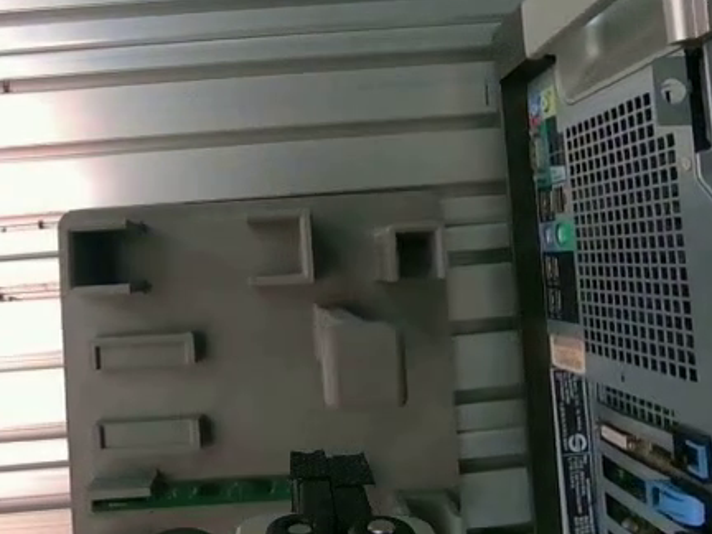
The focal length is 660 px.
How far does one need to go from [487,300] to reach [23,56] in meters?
0.30

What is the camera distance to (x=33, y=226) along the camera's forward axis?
35.6 cm

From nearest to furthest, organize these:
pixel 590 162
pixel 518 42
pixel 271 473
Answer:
pixel 590 162 < pixel 518 42 < pixel 271 473

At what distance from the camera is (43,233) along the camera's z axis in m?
0.36

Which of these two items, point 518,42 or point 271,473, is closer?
point 518,42

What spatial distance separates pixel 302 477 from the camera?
0.483ft

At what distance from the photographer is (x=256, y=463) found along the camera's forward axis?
1.195 feet

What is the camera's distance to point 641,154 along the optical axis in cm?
27.0

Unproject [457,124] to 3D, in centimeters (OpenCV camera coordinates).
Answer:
(5.9, -8.4, 38.6)

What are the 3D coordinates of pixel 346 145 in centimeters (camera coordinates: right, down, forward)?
(-0.6, -7.0, 37.6)

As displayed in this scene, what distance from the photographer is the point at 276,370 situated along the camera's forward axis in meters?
0.36

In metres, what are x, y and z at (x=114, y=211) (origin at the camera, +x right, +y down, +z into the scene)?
(-0.136, -0.031, 0.356)

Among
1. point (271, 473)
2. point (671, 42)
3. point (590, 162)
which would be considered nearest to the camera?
point (671, 42)

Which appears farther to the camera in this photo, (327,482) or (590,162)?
(590,162)

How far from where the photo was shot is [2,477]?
0.35 m

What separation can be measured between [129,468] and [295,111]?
0.725 feet

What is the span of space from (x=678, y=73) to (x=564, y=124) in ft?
0.31

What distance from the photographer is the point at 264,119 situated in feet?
1.21

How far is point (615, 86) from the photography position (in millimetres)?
283

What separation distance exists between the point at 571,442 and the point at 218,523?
0.20 meters

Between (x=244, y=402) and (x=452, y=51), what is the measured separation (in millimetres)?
235

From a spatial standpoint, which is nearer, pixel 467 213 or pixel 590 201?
pixel 590 201

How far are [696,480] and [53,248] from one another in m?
0.33
